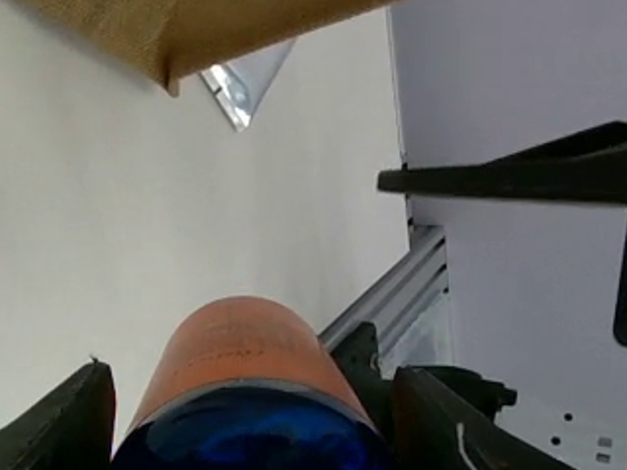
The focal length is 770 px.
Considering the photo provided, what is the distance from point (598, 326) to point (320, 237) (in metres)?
0.361

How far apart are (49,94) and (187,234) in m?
0.127

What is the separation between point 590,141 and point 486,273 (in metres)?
0.660

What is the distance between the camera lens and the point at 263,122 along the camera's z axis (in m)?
0.532

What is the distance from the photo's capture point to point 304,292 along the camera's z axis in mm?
591

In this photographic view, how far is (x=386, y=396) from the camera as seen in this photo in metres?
0.574

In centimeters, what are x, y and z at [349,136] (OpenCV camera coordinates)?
(3.0, -8.3, 65.3)

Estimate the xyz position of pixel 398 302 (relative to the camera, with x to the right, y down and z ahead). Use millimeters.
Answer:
(81, 65, 738)

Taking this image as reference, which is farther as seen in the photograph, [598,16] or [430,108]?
[430,108]

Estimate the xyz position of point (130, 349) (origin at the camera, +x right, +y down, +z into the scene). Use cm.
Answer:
(-10.1, 6.3, 41.5)

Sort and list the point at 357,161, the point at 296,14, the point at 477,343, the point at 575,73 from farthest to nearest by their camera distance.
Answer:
the point at 477,343 → the point at 575,73 → the point at 357,161 → the point at 296,14

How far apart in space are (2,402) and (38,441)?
27.2 centimetres

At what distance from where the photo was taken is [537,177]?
16.4 cm

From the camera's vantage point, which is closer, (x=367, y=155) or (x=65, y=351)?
(x=65, y=351)

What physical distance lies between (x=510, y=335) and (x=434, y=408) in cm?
77.4

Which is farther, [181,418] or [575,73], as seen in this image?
[575,73]

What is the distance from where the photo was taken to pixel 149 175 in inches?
16.84

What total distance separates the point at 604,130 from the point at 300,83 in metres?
0.386

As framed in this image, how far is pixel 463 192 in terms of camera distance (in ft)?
0.560

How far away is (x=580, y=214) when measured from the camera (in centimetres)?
78.1

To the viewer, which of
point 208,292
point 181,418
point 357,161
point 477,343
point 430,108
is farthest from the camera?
point 477,343

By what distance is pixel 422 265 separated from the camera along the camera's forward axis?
0.794m

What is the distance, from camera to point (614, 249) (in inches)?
30.51
